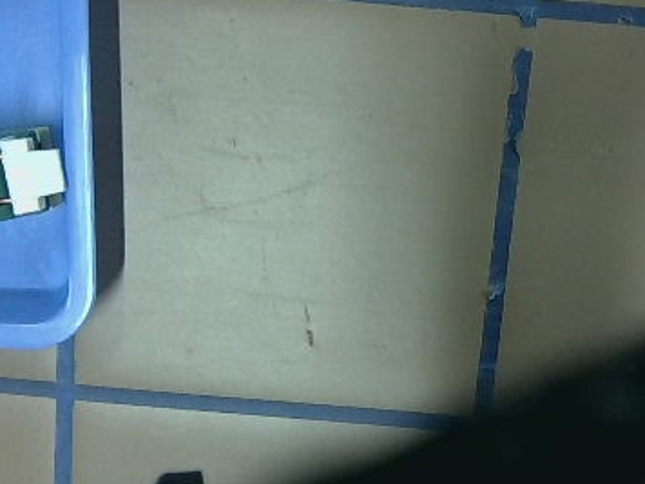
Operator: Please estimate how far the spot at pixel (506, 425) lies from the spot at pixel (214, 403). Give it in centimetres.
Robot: 16.9 centimetres
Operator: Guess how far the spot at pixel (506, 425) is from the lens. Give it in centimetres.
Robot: 48.7 centimetres
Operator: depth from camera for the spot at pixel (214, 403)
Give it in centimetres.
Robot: 49.9 centimetres
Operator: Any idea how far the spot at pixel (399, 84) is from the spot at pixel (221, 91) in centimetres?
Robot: 9.6 centimetres
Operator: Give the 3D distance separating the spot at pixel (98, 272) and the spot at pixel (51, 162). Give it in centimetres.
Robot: 7.6 centimetres
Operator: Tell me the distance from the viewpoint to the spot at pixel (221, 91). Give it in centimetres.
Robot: 45.4 centimetres
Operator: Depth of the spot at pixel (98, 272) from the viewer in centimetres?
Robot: 48.5 centimetres
